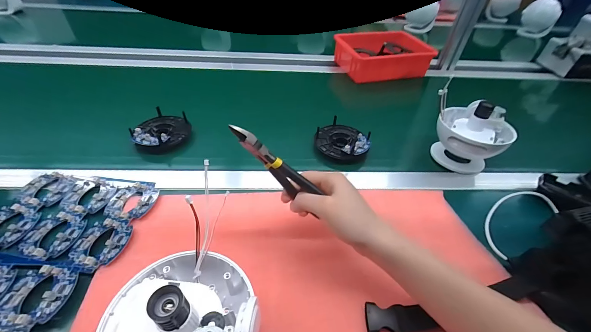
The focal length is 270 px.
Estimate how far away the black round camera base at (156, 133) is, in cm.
51.0
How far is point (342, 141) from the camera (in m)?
0.503
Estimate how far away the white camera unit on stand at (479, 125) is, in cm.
48.4
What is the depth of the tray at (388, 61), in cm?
76.9
